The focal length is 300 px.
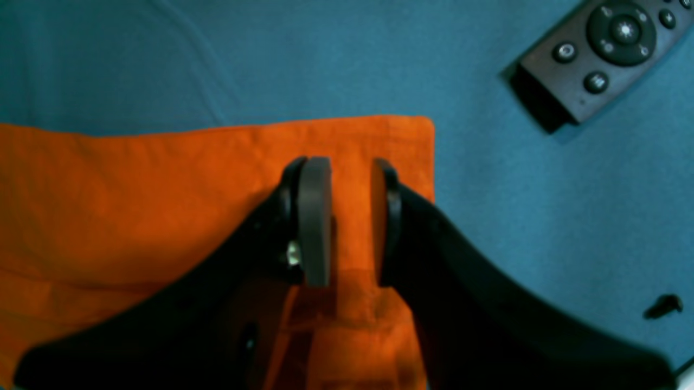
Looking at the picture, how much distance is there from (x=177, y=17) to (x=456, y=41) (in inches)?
6.61

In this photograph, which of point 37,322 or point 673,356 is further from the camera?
point 37,322

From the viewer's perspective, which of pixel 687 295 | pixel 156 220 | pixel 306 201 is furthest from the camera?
pixel 156 220

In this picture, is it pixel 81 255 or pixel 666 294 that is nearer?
pixel 666 294

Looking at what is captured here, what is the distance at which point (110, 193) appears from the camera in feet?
0.608

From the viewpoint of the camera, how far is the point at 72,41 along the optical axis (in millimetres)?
196

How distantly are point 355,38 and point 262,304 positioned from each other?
0.481 feet

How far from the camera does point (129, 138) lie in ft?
0.598

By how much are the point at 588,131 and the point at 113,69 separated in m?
0.276

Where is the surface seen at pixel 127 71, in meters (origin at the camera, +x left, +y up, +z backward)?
(0.141, 0.079, -0.188)

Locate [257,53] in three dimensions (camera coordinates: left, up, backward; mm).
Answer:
(53, 83, -173)

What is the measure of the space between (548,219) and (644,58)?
0.080 m

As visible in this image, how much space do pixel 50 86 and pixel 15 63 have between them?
0.123 feet

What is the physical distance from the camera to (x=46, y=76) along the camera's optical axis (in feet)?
0.652

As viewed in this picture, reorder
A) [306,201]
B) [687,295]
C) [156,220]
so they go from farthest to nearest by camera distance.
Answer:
[156,220]
[687,295]
[306,201]

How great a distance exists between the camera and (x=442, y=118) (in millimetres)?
155

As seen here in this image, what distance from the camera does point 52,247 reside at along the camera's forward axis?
189 mm

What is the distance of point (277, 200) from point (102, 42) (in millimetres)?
200

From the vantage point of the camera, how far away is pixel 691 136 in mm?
136

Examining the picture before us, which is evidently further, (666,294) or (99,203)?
(99,203)

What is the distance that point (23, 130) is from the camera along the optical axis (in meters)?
0.195

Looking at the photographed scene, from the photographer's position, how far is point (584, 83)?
0.132 m

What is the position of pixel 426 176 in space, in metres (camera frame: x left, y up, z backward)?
(-0.041, 0.010, -0.154)
